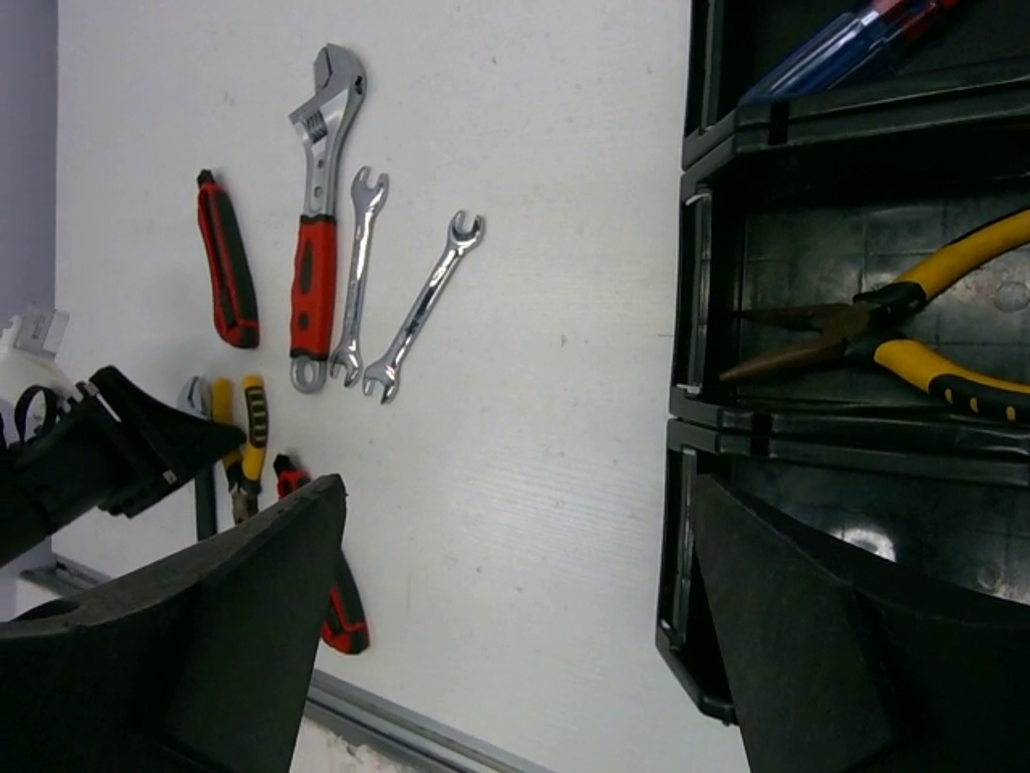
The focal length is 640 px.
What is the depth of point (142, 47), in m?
0.594
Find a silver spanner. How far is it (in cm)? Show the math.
Pixel: (383, 371)
Edge pixels: (380, 382), (464, 231)
Size in the image = √((464 - 380)² + (382 - 231)²) = 173 px
Real size ≈ 12.0 cm
Distance = focal length · real size / size in the image = 640 · 12.0 / 173 = 44.4 cm
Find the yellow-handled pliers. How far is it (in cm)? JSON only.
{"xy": [856, 330], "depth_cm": 26.4}
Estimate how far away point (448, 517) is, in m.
0.423
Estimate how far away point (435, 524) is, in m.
0.428
